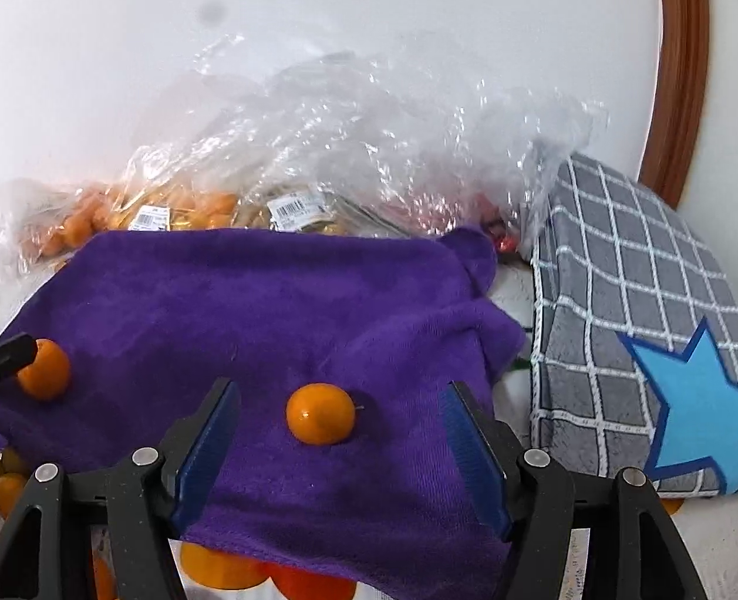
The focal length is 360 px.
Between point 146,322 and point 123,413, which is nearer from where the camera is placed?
point 123,413

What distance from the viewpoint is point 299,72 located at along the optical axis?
321mm

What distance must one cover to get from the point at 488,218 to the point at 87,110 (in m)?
0.502

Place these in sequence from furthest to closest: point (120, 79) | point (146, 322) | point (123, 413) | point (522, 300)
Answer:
point (120, 79)
point (522, 300)
point (146, 322)
point (123, 413)

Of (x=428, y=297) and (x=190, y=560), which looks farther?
(x=428, y=297)

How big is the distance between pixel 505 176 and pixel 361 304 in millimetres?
148

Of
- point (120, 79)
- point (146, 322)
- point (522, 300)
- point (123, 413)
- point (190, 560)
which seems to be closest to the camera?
point (190, 560)

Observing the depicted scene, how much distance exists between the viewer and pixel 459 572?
102 mm

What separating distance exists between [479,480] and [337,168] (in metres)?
0.285

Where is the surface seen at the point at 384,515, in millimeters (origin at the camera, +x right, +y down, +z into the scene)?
(8, 91, 134)

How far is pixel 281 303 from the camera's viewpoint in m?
0.256

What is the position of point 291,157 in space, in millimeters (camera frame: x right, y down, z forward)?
(-73, -138, 323)

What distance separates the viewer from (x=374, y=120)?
0.306 metres

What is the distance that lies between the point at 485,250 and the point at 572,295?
7.7 centimetres

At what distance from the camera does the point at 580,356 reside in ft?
0.668

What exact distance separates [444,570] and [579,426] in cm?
10.7

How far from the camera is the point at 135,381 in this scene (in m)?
0.192

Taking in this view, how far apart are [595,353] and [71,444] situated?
1.095 feet

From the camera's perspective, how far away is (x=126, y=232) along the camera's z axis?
10.85 inches

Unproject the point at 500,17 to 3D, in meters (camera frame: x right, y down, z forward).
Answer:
(0.156, -0.312, 0.293)

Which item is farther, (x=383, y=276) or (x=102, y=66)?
(x=102, y=66)

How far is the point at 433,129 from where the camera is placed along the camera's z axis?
268 millimetres

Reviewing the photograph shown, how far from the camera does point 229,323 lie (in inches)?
9.40
